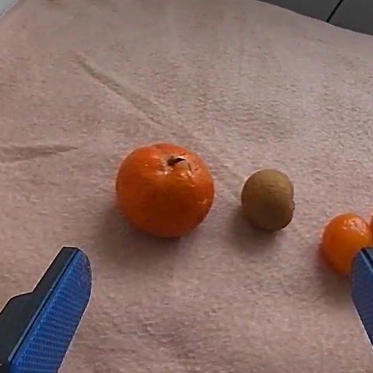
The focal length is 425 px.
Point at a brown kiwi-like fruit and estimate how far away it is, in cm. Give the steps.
Position in the image: (268, 200)
Opposite edges: (267, 169), (267, 232)
Size in the image = 232 - 169 = 63 px
Real size ~ 2.8 cm
Depth = focal length * real size / size in the image = 425 * 2.8 / 63 = 18.9 cm
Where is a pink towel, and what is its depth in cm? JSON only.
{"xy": [202, 96], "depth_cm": 24.2}
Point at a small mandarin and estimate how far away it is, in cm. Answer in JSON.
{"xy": [345, 243], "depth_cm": 17.8}
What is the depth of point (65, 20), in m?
0.262
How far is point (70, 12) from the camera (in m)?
0.269
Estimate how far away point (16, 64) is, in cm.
22.1
